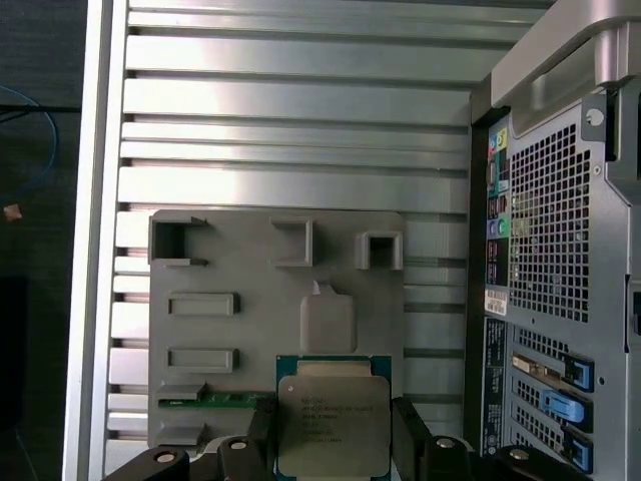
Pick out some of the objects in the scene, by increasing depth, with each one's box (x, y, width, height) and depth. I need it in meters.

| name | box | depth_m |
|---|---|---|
| green RAM module | [158, 393, 108, 16] | 0.320 |
| blue cable | [0, 85, 59, 122] | 1.178 |

